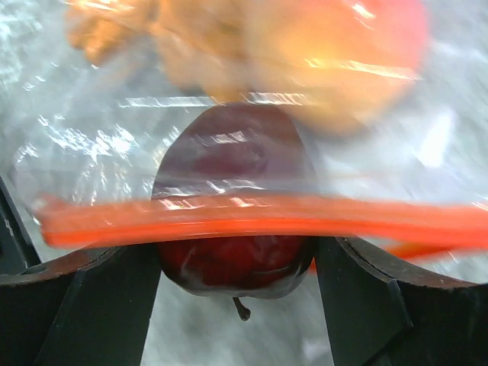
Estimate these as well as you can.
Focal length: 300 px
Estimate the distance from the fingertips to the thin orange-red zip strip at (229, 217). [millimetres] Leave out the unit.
42
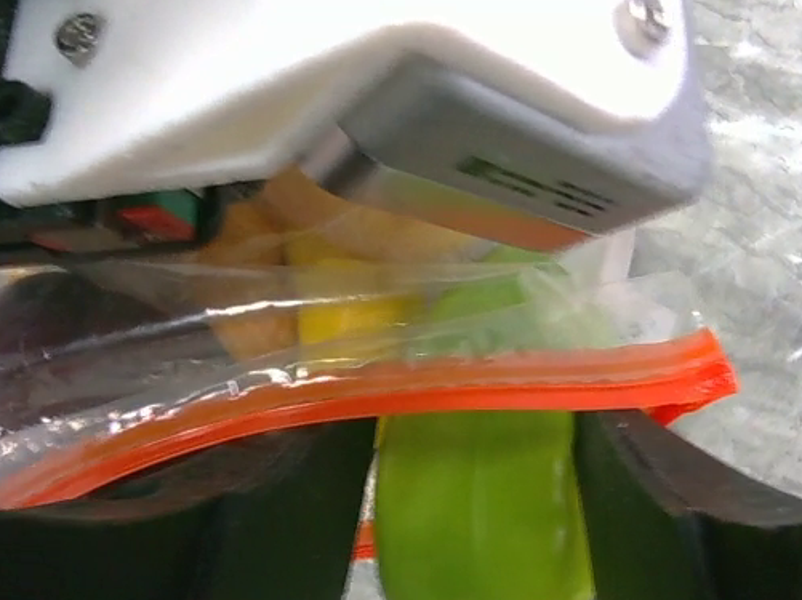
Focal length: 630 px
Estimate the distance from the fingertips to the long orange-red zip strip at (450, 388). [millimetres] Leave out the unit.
30
